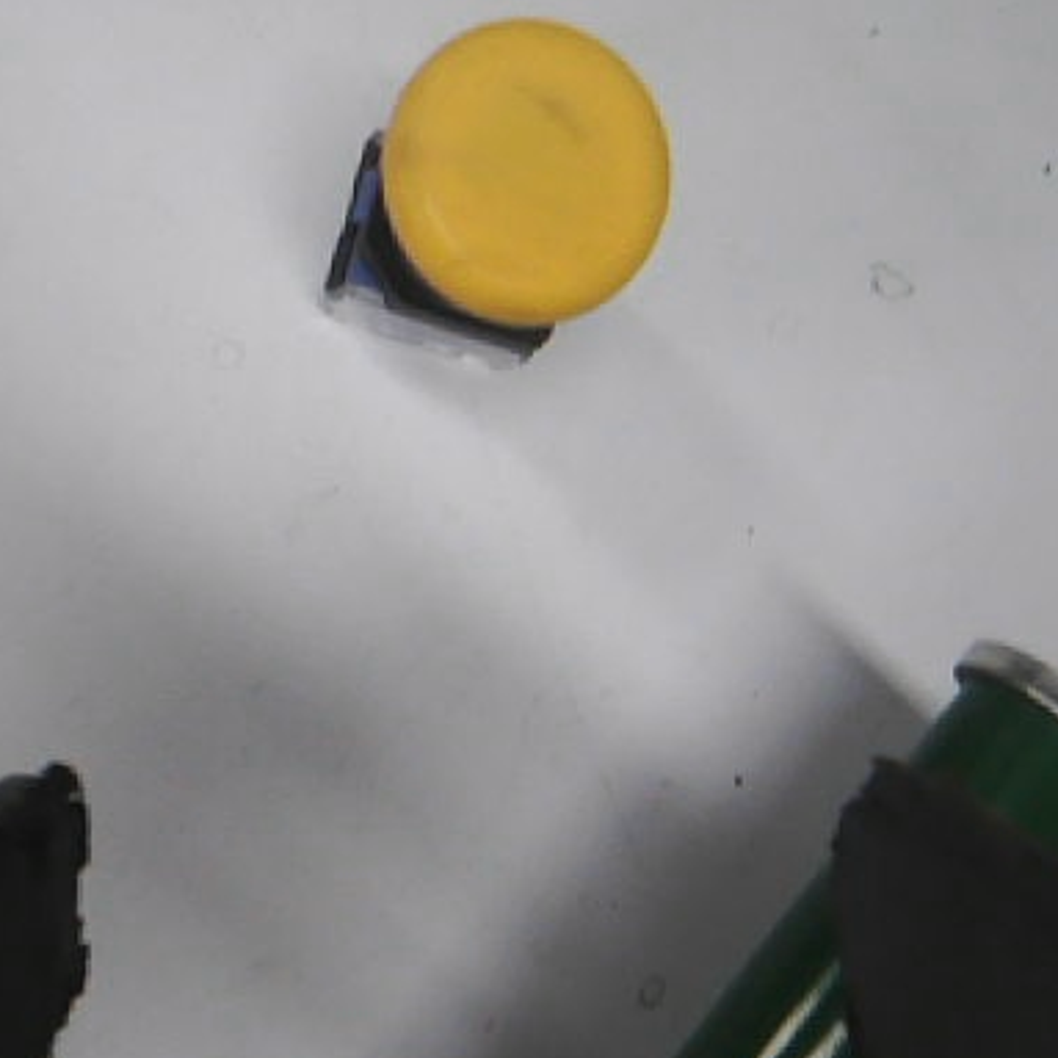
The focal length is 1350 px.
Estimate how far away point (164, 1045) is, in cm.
23.7
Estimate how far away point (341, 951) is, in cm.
24.3
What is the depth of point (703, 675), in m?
0.257
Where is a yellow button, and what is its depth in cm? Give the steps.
Position in the image: (526, 158)
Opposite edges: (526, 20), (526, 324)
Apparent size = 324 − 20 = 304 px
True size ≈ 4.0 cm
Distance = focal length × true size / apparent size = 1350 × 4.0 / 304 = 17.8 cm
